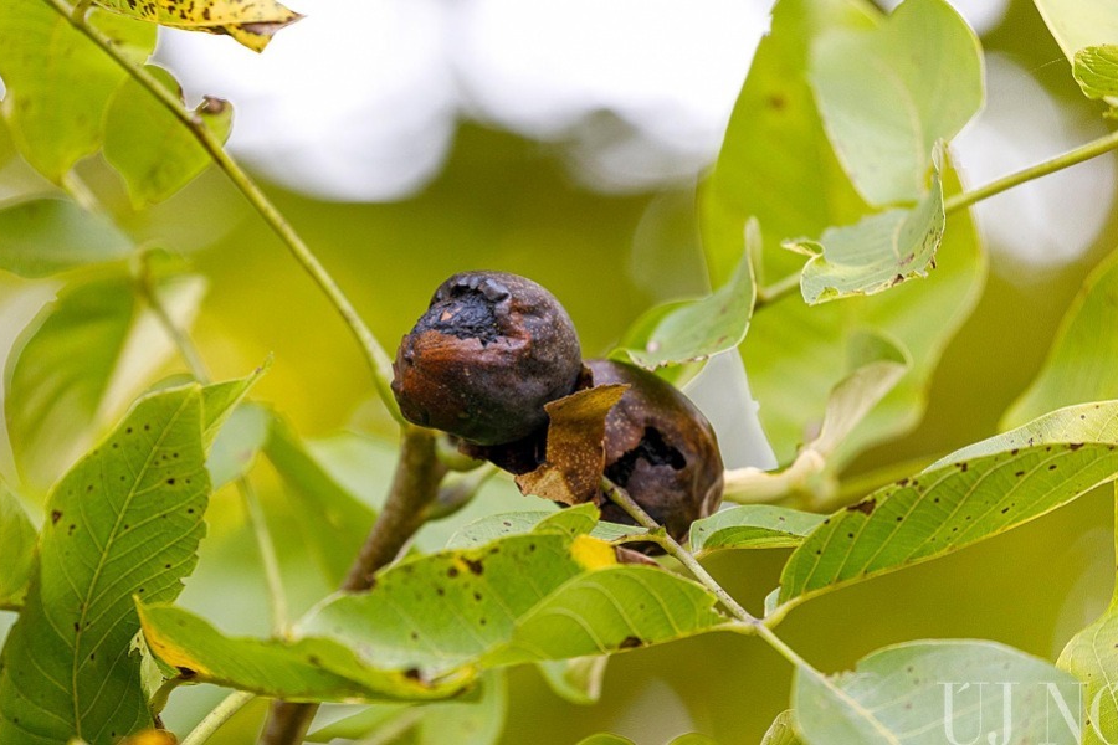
check: width of the diseased walnut husk at (487, 359) < 2 centimetres? No.
From where this photo was taken, how far away is the background blurred leaf at (18, 236), in cm? Leave out the unit. 54.1
Length of the straight line joining the background blurred leaf at (18, 236) and the thin twig at (267, 558), in cm? Leave out the unit. 12.2
